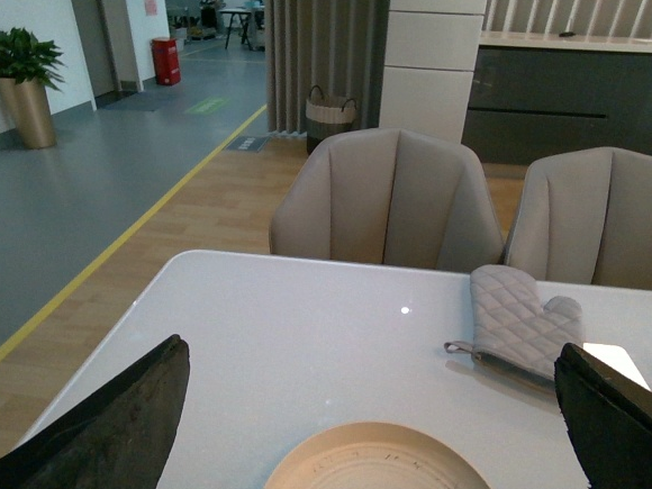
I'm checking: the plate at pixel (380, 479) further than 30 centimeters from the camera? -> yes
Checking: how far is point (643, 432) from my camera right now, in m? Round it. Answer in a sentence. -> In camera coordinates, point (643, 432) has a depth of 0.07 meters.
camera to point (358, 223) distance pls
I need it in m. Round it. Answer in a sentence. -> In this image, the depth of point (358, 223) is roughly 0.90 meters.
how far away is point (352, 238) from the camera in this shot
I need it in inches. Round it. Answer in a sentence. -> The distance between the lens and point (352, 238) is 36 inches.
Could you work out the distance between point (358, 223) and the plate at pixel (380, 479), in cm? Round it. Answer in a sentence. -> distance from point (358, 223) to the plate at pixel (380, 479) is roughly 54 centimeters
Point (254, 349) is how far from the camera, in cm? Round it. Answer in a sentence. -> From the viewpoint of this photo, point (254, 349) is 61 centimeters away.
